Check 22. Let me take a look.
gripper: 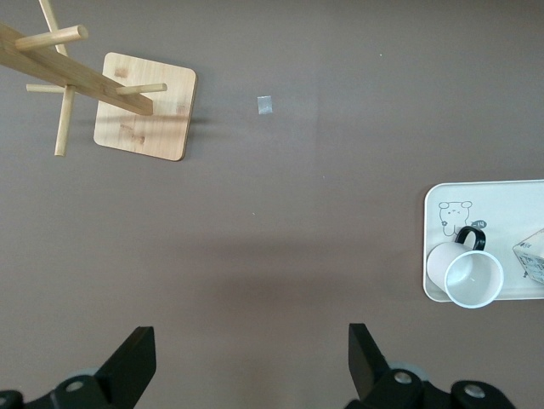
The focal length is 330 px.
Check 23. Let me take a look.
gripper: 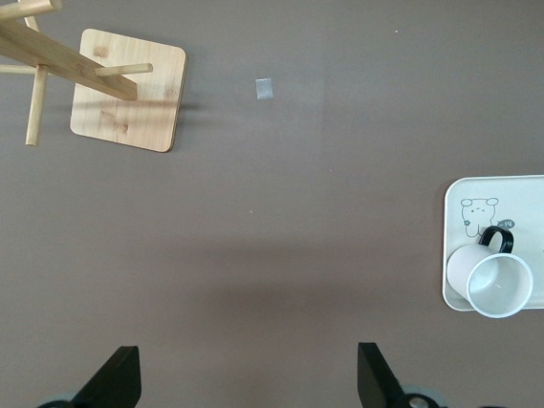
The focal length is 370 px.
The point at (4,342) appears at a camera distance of 24.9 inches.
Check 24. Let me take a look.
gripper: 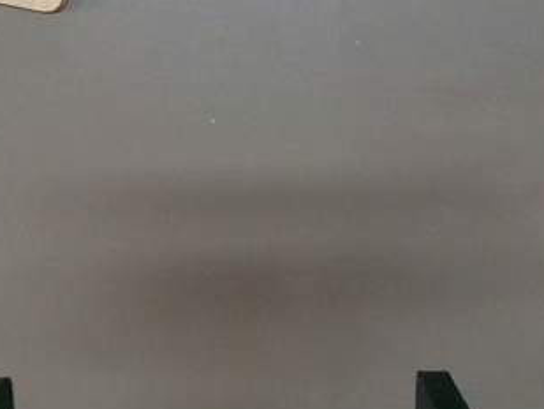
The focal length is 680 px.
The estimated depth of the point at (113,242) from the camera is 24.4 inches.
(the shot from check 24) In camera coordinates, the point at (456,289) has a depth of 24.7 inches.
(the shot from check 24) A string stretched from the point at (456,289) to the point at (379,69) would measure 8.3 inches.
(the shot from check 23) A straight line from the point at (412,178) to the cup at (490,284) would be 8.4 inches long.
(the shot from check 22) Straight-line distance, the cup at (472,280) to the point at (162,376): 23.8 inches.
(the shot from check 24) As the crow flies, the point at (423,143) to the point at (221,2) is 8.4 inches.
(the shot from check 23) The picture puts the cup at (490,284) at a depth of 23.1 inches.
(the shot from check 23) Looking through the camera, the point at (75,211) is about 23.8 inches away.
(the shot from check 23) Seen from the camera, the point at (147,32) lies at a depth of 22.5 inches.
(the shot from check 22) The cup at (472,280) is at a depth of 22.6 inches.
